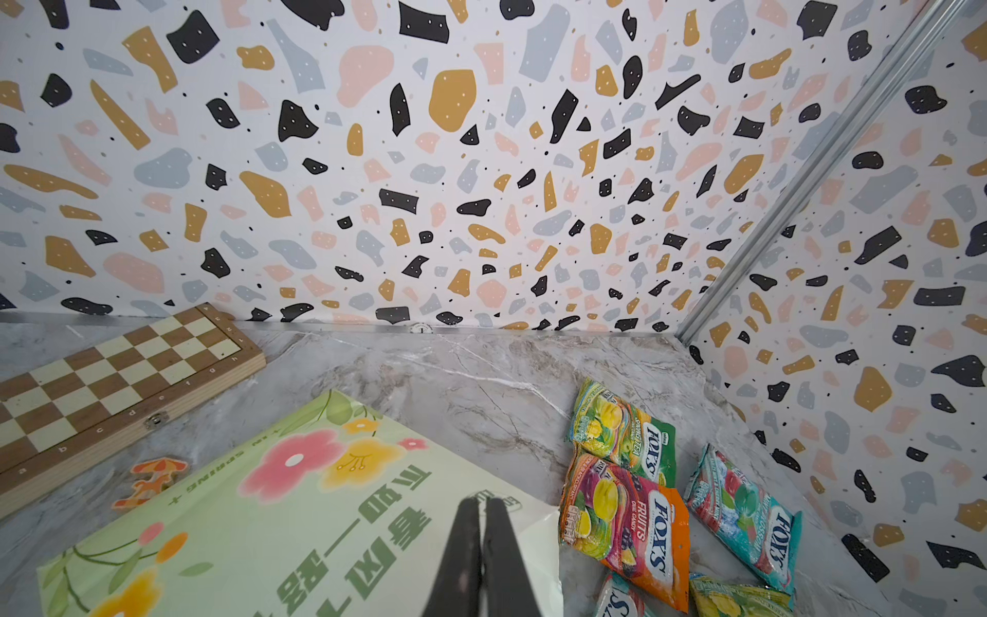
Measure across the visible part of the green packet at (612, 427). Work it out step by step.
Real size ≈ 16.7 cm
Opposite edges: (575, 407), (675, 460)
Apparent size = √((675 − 575)² + (460 − 407)²) = 113 px
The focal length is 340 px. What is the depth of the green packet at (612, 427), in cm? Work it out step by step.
Depth = focal length × real size ÷ apparent size = 340 × 16.7 ÷ 113 = 50.2 cm
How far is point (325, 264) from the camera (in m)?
0.497
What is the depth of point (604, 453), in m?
0.479
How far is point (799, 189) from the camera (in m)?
0.595
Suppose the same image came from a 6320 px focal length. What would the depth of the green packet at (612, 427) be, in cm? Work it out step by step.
Depth = focal length × real size ÷ apparent size = 6320 × 16.7 ÷ 113 = 934.0 cm
